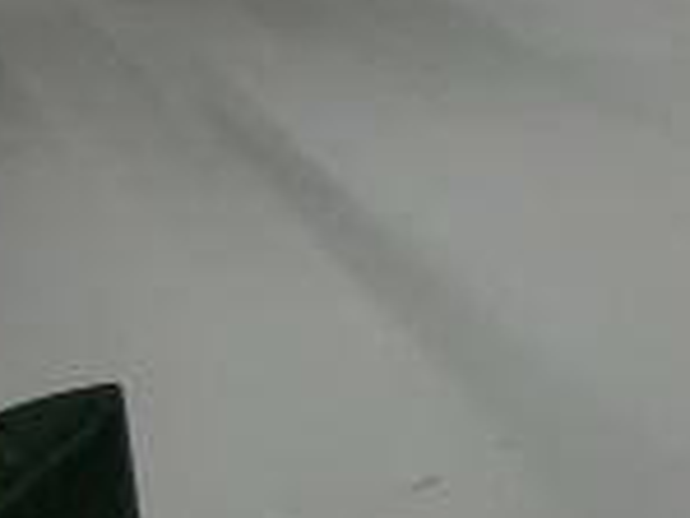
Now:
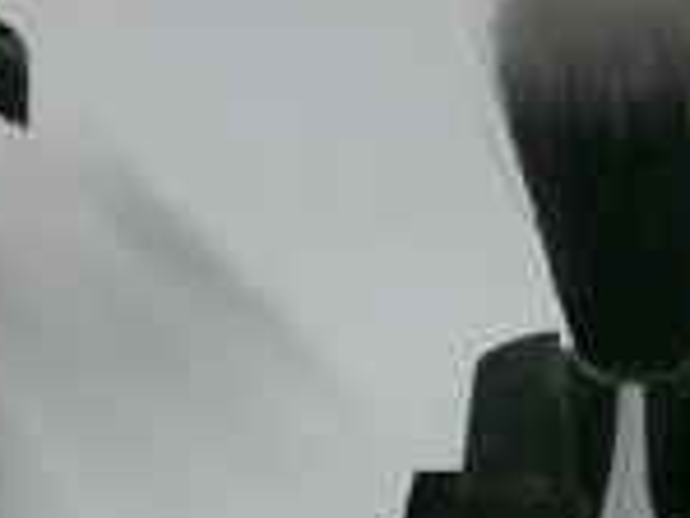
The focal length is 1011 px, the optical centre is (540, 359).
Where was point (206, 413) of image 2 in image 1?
[267, 63]
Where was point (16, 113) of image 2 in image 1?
out of view
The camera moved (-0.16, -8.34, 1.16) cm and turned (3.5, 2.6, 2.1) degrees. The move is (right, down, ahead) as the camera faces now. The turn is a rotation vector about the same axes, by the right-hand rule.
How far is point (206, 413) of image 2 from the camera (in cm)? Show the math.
In image 1: (267, 63)
Lens distortion: small
Corrected for the turn = (267, 63) rotated by (-3.5, -2.6, -2.1) degrees = (212, 136)
Shift in y = 136 - 413 = -277 px
Pixels from centre = 136 - 359 = -223 px
Depth = (focal length * move down - pixels from centre * move ahead) / shift = (1011 * (-8.34) - (-223) * 1.16) / (-277) = (-8431.74 - (-258.68)) / (-277) = -8173.06 / (-277) = 29.5 cm
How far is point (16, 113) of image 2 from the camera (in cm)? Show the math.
In image 1: out of view, so can't triangulate
Estimated depth ≈ 24.8 cm
